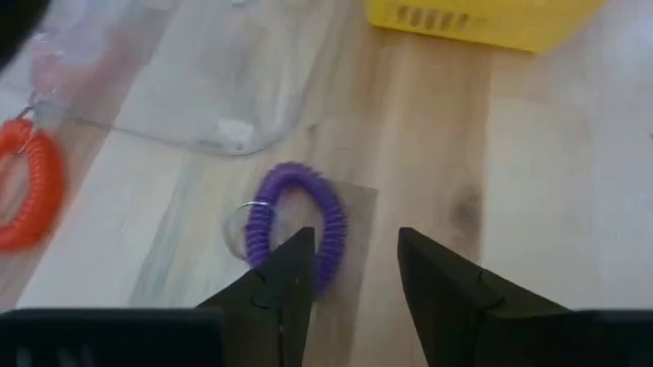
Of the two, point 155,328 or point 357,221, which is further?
point 357,221

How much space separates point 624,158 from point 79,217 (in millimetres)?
241

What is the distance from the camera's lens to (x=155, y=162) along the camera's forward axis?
15.2 centimetres

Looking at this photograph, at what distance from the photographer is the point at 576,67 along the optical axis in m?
0.163

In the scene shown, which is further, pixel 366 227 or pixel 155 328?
pixel 366 227

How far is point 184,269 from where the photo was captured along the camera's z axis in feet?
0.436

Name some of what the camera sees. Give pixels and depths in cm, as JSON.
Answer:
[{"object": "purple spring keychain", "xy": [297, 218], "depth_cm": 13.9}]

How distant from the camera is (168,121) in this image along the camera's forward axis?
0.527 ft

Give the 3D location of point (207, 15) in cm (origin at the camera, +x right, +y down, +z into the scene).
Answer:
(-6.9, -9.8, 18.8)

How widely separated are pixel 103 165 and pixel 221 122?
0.058 m

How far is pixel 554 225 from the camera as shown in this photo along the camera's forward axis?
0.438 feet

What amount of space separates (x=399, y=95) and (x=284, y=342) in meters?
0.130

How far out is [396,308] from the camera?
124 millimetres

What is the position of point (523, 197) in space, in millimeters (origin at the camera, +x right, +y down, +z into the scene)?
(83, 4, 139)

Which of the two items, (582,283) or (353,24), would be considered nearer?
(582,283)

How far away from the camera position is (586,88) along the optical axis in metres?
0.159

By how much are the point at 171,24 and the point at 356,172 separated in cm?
13.9

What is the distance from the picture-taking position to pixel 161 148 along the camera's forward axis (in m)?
0.155
